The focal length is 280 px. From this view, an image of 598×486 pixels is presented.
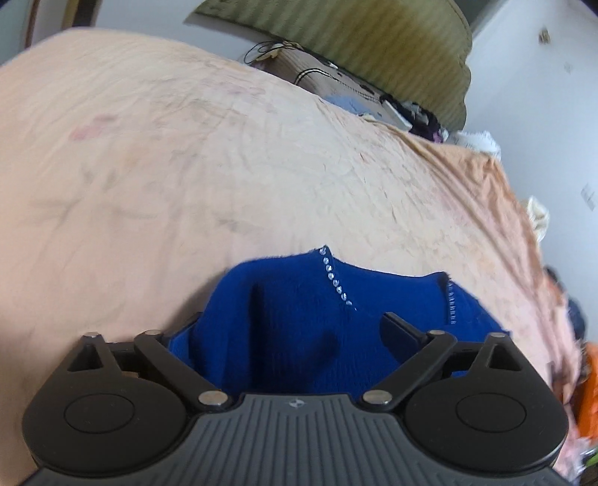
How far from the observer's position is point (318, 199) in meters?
0.277

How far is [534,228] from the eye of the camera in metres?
0.746

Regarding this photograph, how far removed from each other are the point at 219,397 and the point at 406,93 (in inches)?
73.48

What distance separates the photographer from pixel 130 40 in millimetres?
310

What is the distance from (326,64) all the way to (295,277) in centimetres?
130.3

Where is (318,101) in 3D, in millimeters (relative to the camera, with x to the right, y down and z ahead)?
(44, -285, 493)

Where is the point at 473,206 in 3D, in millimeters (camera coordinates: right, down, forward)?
(428, -100, 577)

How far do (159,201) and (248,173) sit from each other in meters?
0.092

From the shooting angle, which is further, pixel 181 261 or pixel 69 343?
pixel 181 261

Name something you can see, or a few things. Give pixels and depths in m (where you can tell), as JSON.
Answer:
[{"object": "wrinkled peach sheet", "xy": [430, 194], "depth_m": 0.501}, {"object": "blue knitted garment", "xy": [299, 329]}, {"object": "bed", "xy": [224, 148], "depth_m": 0.247}]

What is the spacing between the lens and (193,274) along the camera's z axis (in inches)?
6.17

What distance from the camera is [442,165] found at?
24.53 inches

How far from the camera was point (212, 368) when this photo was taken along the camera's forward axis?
0.368ft

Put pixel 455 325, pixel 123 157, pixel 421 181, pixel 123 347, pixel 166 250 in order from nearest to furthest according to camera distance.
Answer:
pixel 123 347 → pixel 166 250 → pixel 123 157 → pixel 455 325 → pixel 421 181

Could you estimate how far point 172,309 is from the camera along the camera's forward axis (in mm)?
137

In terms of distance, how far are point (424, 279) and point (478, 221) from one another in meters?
0.408

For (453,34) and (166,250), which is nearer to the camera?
(166,250)

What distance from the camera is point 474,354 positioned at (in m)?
0.076
